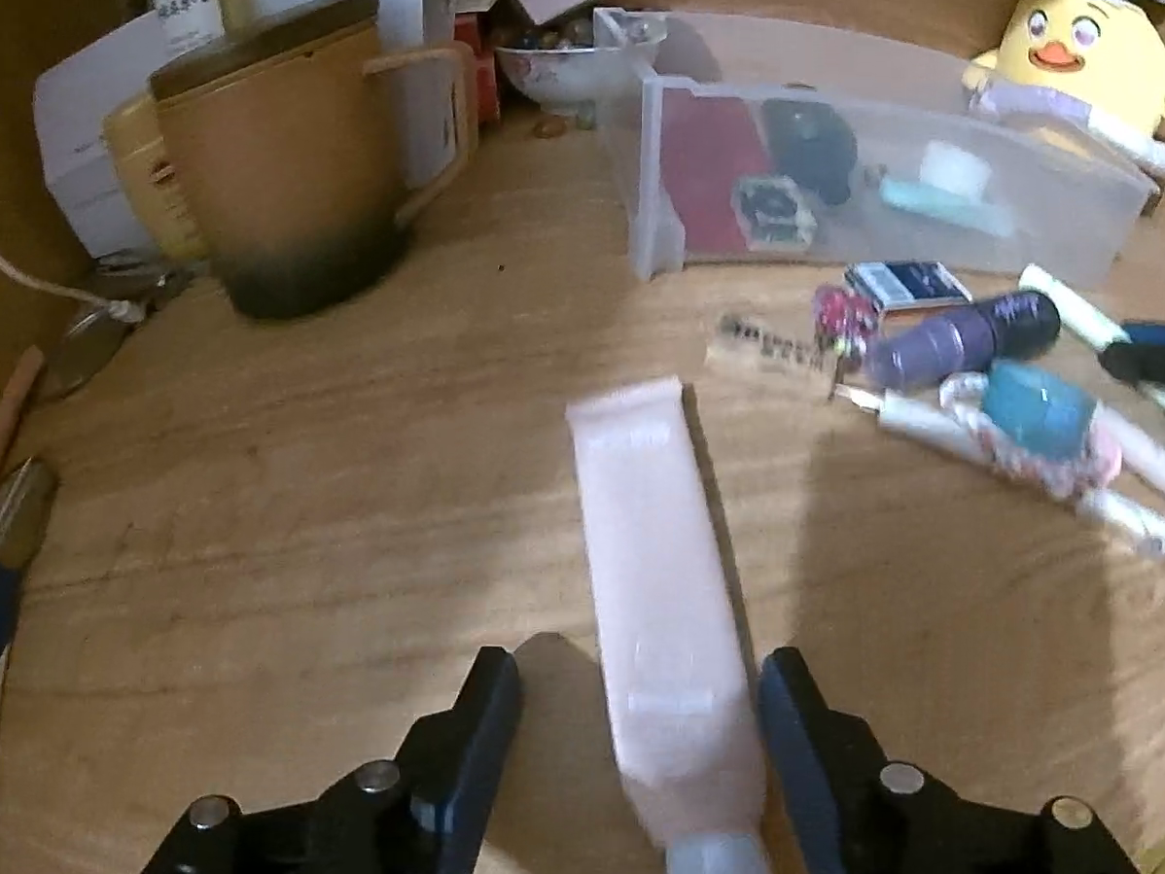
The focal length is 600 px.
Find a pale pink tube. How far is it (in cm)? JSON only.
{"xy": [663, 604], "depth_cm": 13.0}
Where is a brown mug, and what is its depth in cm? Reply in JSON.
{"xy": [282, 166], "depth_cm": 14.6}
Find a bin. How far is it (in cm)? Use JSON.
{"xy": [1090, 234], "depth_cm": 20.6}
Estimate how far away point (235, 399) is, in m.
0.176
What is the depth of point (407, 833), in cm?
6.8
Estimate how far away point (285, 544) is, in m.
0.145
